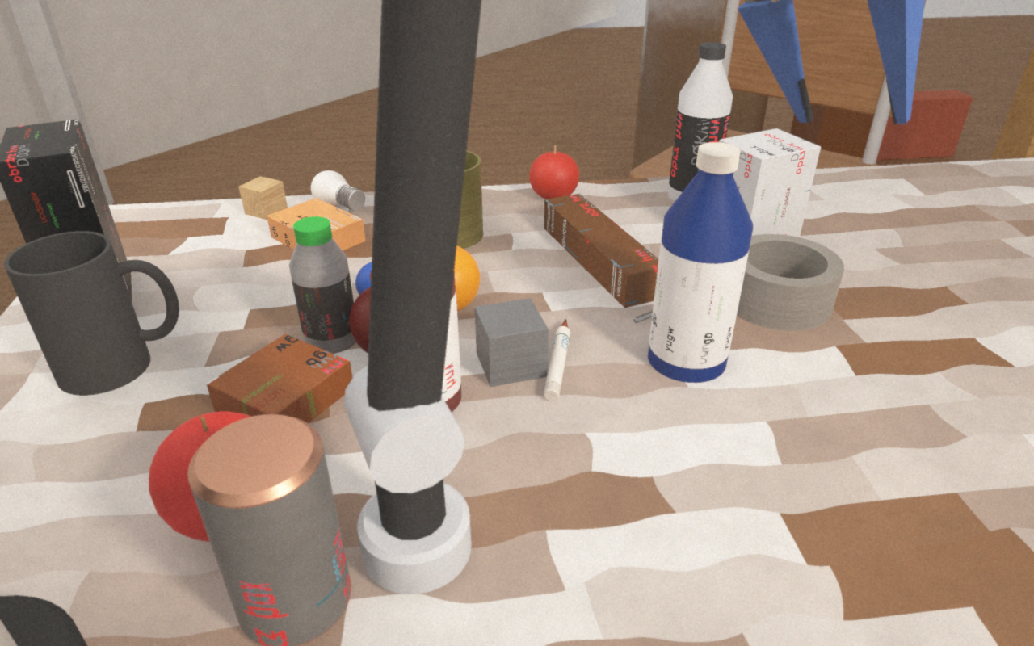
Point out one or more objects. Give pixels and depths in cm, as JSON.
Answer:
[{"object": "marker", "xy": [557, 362], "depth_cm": 61.5}, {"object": "box", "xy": [283, 381], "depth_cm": 56.8}]

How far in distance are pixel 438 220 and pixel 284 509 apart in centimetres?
16.0

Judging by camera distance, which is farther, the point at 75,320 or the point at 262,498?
the point at 75,320

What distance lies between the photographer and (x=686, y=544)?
47.1 cm

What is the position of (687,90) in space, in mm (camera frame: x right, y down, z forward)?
(199, -272, 852)

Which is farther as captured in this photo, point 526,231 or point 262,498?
point 526,231

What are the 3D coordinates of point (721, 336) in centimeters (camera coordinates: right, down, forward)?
(16.6, 1.1, 59.1)

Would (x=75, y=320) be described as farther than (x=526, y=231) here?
No

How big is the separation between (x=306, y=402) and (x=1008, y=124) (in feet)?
6.476

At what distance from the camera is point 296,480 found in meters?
0.355

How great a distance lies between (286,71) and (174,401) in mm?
3125

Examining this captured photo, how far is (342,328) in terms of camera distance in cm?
64.0

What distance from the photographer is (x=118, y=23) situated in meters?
2.728

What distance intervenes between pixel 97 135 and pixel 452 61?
119.49 inches

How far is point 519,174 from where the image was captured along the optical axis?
2817mm

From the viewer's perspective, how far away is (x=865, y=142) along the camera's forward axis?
249.4 centimetres

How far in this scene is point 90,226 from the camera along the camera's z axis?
0.643 metres

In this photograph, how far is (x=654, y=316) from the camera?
0.610m
